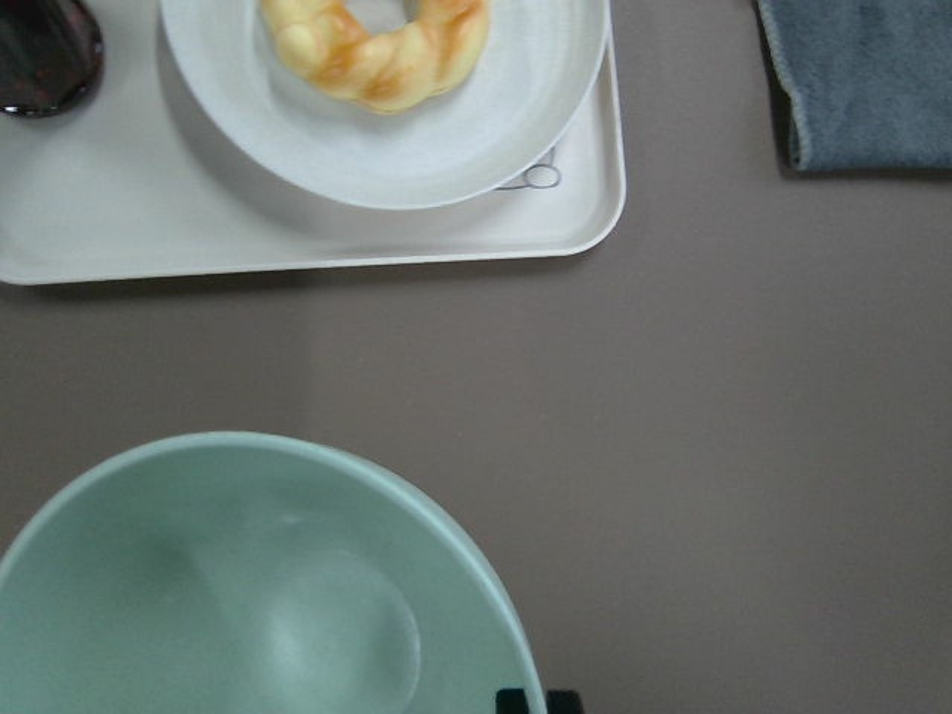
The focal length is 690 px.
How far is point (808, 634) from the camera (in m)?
0.343
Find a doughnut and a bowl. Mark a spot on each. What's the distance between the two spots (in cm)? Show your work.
Doughnut: at (388, 70), depth ~ 29.6 cm
Bowl: at (444, 152), depth ~ 32.3 cm
Offset across the image ~ 3.5 cm
Depth offset = 32.3 - 29.6 = 2.7 cm
Distance = sqrt(offset across the image**2 + depth offset**2) = sqrt(3.5**2 + 2.7**2) = 4.4 cm
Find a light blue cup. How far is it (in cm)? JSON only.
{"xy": [213, 573], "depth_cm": 18.6}
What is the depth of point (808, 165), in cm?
34.7
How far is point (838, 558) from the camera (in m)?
0.346
